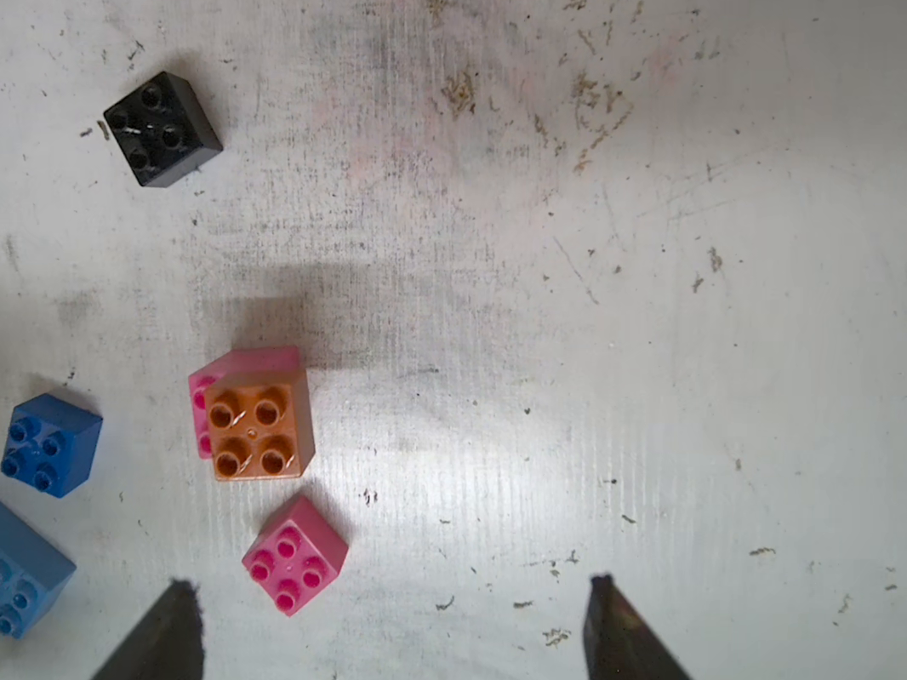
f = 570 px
Operator: In the wrist-mounted camera's frame, is an up or a down shift needed to point at the black brick at (164,129)?
Robot: up
Operator: How far must the jaws travel forward to reach the level of the orange brick at (257,432) in m? Number only.
Robot: 0.094
Operator: Left or right of the gripper: the lone pink brick at (293,551)?
Robot: left
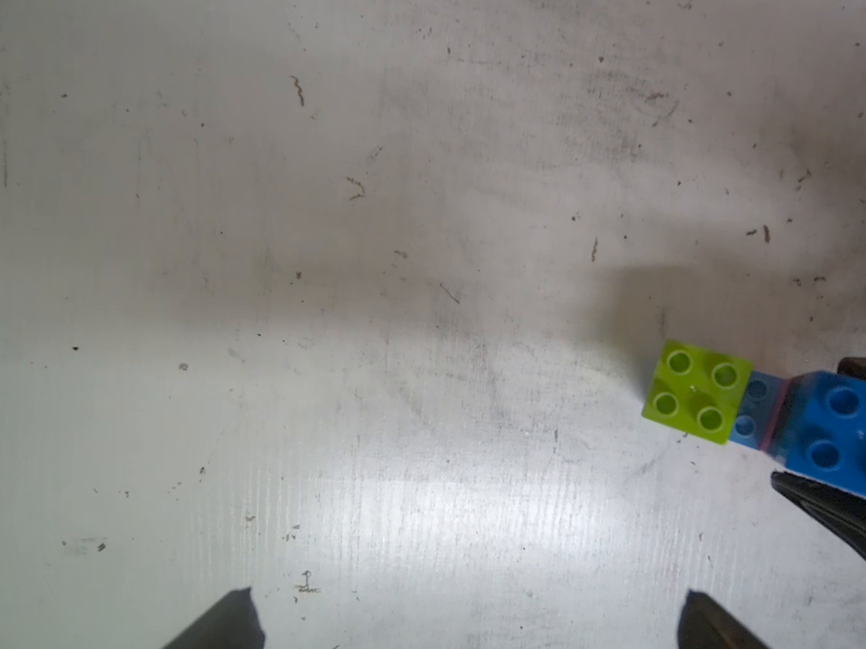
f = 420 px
Operator: How far must the jaws travel forward to reach the level of the lime green brick at (697,392) in m? Number only.
Robot: 0.094
Operator: Left or right of the gripper: the light blue crossbar at (753,409)?
Robot: right
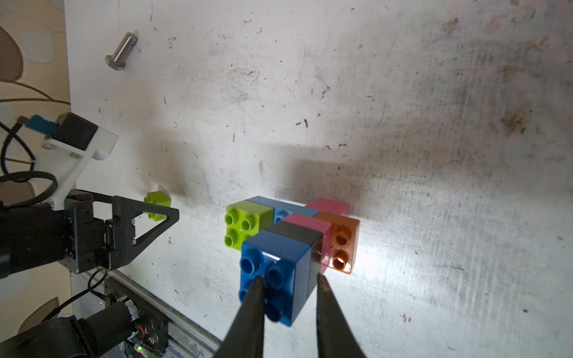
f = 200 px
Operator: How far must the jaws travel forward to reach the level of the dark blue brick at (279,254) in m? Number only.
Robot: 0.007
Operator: Left or right of the gripper: the steel bolt at (121,51)?
Robot: left
